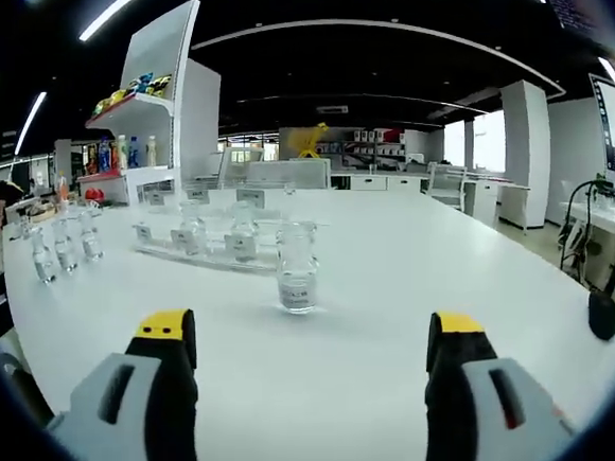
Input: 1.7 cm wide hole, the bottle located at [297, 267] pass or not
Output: No.
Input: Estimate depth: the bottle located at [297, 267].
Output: Around 0.213 m.
